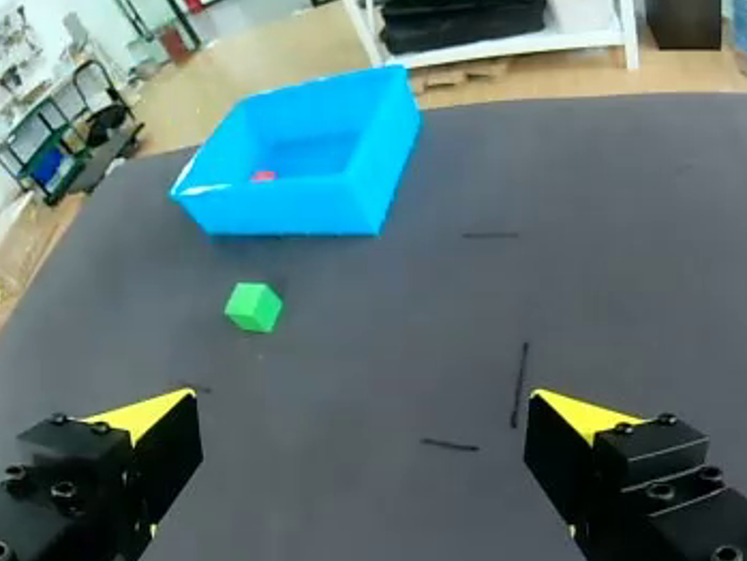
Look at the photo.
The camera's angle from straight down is 43°.
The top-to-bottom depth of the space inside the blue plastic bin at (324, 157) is 7.1 cm.
